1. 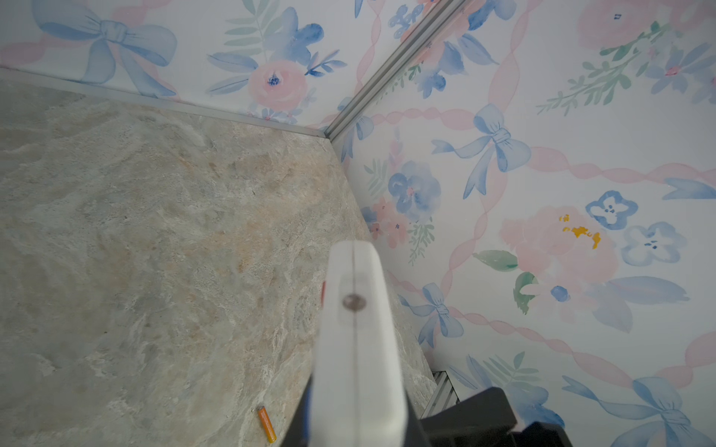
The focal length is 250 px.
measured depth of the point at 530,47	483 millimeters
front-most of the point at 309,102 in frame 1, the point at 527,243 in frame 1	the point at 527,243 in frame 1
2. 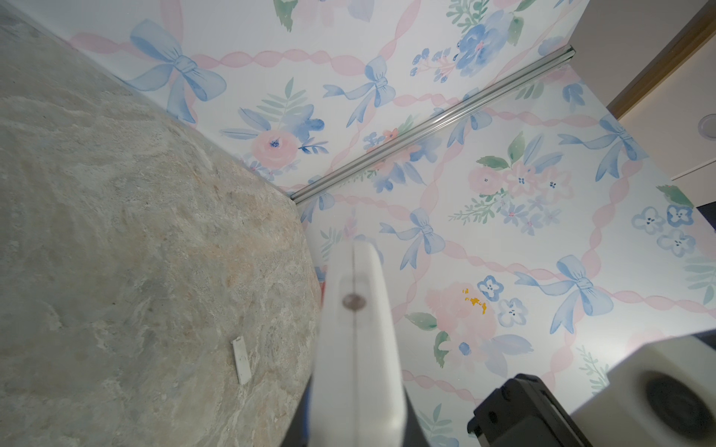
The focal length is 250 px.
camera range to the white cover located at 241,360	373 millimeters
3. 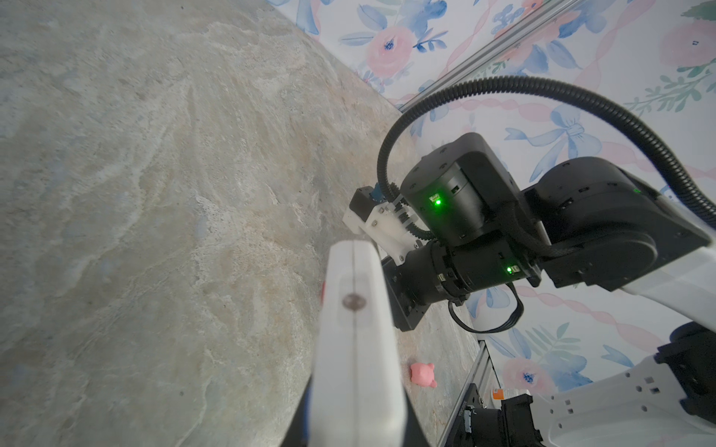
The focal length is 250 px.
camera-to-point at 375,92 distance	667 millimeters
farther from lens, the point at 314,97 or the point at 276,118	the point at 314,97
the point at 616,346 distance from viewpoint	579 millimeters
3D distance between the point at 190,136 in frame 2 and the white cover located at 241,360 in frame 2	393 millimeters
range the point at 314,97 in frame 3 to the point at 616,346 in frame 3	836 millimeters
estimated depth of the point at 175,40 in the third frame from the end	386 millimeters
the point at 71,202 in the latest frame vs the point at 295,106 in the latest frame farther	the point at 295,106 in the latest frame
